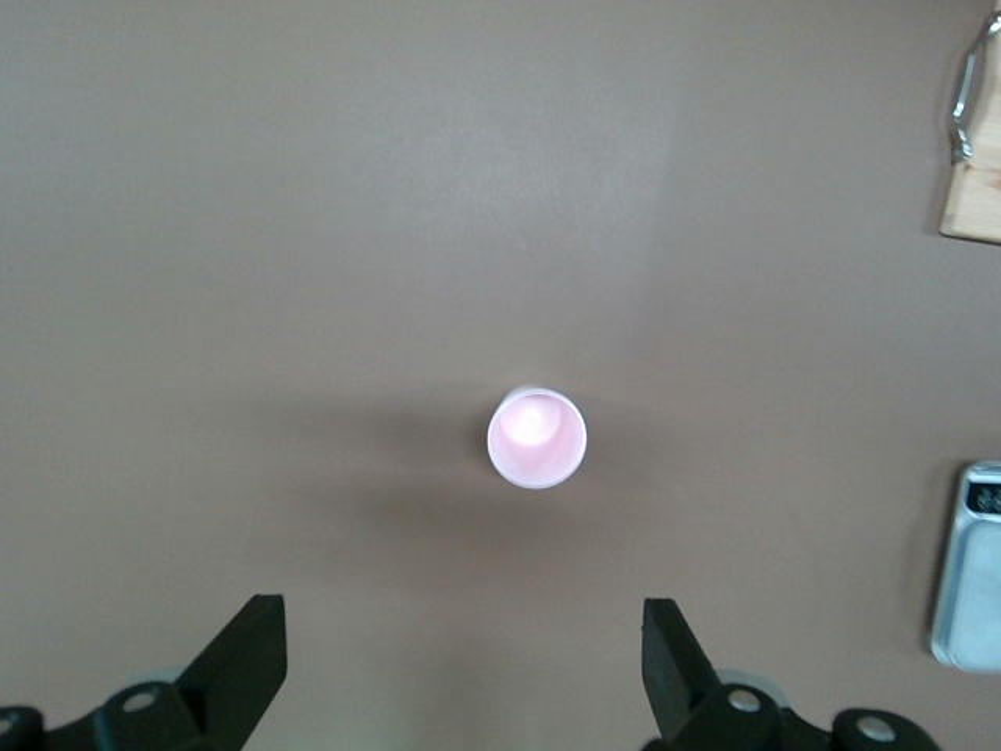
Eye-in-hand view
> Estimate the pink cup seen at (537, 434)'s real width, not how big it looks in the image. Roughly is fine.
9 cm
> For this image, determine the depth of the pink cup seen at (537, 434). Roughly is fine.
54 cm
